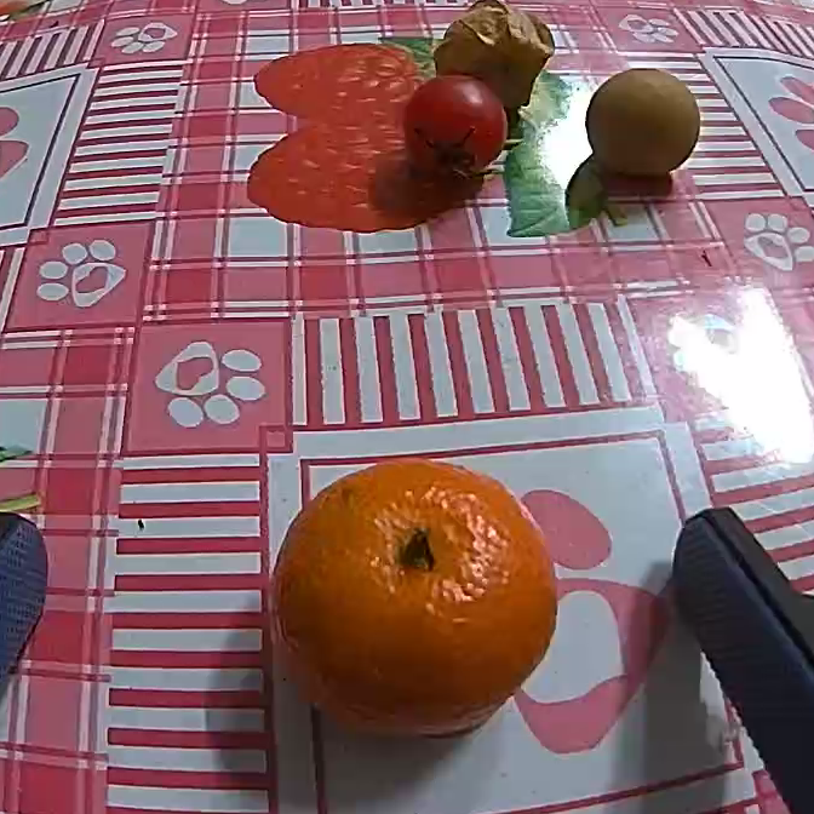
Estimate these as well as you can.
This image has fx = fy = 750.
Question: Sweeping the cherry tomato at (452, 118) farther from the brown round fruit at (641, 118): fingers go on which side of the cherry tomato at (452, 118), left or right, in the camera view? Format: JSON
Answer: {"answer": "right"}

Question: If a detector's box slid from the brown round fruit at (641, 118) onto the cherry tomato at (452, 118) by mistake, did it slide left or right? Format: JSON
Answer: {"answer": "left"}

